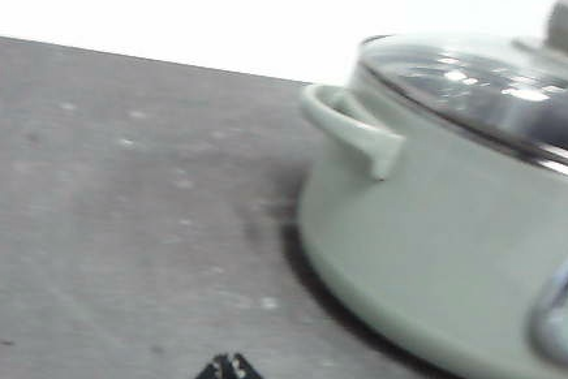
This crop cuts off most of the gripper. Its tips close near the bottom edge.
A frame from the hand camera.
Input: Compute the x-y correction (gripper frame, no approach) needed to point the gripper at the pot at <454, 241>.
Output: To center the pot at <454, 241> on the tool axis, the gripper moves 110mm to the right and 24mm down.
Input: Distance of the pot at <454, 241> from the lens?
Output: The pot at <454, 241> has a depth from the camera of 289mm.
